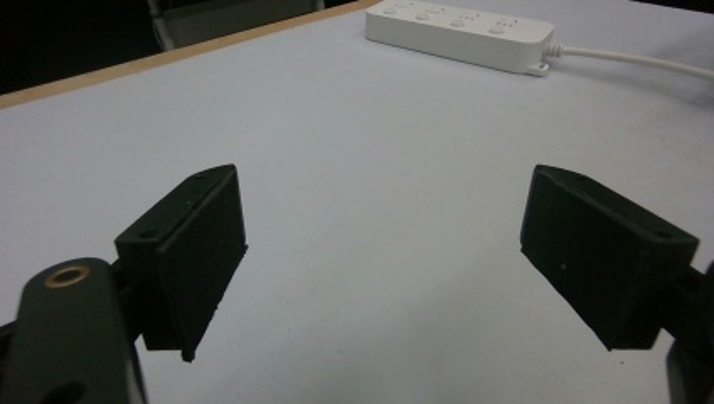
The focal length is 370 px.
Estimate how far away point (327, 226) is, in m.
0.22
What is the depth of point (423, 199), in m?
0.24
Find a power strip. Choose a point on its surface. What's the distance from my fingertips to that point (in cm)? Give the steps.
Where the fingertips would meet: pixel (390, 223), depth ≈ 11.2 cm
Power strip: pixel (494, 41), depth ≈ 35.8 cm
Forward = object depth − fingertip depth = 35.8 − 11.2 = 24.6 cm
Right of the fingertips ≈ 12.7 cm
Down from the fingertips ≈ -16.5 cm
Straight-line distance = √(forward² + right² + down²) = √(24.6² + 12.7² + (-16.5)²) = 32.2 cm
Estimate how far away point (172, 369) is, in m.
0.16
